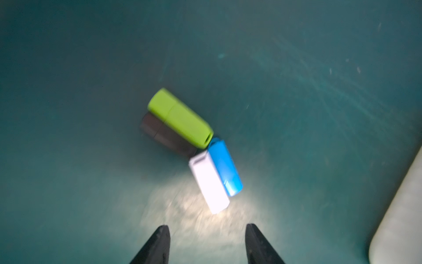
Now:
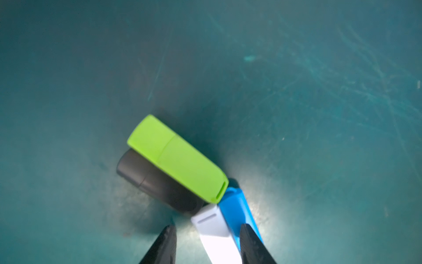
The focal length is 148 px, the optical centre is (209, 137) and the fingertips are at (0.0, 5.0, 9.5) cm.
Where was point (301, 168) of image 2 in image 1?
[261, 127]
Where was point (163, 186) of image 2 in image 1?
[169, 136]
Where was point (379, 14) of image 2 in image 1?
[297, 29]
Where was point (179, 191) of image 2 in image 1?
[179, 141]
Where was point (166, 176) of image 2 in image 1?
[171, 129]
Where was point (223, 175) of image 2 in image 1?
[210, 128]
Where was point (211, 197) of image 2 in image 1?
[201, 143]
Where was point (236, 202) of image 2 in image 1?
[219, 148]
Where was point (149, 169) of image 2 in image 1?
[160, 125]
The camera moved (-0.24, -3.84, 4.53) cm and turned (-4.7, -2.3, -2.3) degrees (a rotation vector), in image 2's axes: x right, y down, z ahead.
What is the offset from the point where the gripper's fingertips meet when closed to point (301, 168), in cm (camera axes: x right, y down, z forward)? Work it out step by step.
Match in image 1: (261, 127)
Lens distortion: small
Without the rotation = (261, 127) rotated by (4.7, 2.3, 2.3) degrees = (269, 117)
Disparity in y = 117 - 168 = -51 px
Pixels from centre = 117 - 137 = -20 px
Depth = (focal length × move down - pixels from centre × move ahead) / disparity = (148 × (-3.84) - (-20) × 4.53) / (-51) = (-568.32 - (-90.6)) / (-51) = -477.72 / (-51) = 9.4 cm
Right of the camera ≈ 5.9 cm
Down from the camera ≈ 1.8 cm
Offset = (right, down, depth) - fingertips = (5.9, 1.8, 9.4) - (0.0, 5.0, 9.5) = (5.9, -3.2, -0.1) cm
Between the fingers? no
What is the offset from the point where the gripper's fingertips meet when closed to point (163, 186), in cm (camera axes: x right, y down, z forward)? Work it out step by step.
Match in image 1: (169, 136)
Lens distortion: small
Without the rotation = (169, 136) rotated by (4.7, 2.3, 2.3) degrees = (175, 122)
Disparity in y = 122 - 186 = -64 px
Pixels from centre = 122 - 137 = -15 px
Depth = (focal length × move down - pixels from centre × move ahead) / disparity = (148 × (-3.84) - (-15) × 4.53) / (-64) = (-568.32 - (-67.95)) / (-64) = -500.37 / (-64) = 7.8 cm
Right of the camera ≈ -2.4 cm
Down from the camera ≈ 2.4 cm
Offset = (right, down, depth) - fingertips = (-2.4, 2.4, 7.8) - (0.0, 5.0, 9.5) = (-2.4, -2.6, -1.7) cm
Between the fingers? no
